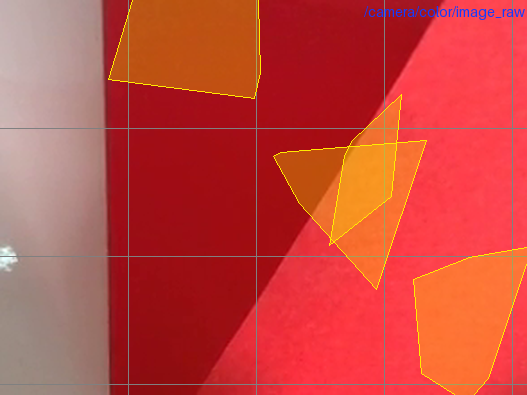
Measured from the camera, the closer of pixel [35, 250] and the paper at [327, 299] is pixel [35, 250].
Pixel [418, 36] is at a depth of 12.5 centimetres.
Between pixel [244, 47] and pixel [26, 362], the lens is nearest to pixel [26, 362].
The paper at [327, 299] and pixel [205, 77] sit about 3.7 centimetres from each other.
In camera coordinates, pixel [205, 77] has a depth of 9.4 centimetres.
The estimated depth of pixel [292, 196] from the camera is 10.4 centimetres.
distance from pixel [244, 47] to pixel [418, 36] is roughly 3.9 centimetres
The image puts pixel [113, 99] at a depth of 8.4 centimetres.
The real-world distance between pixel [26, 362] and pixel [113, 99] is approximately 3.2 centimetres.
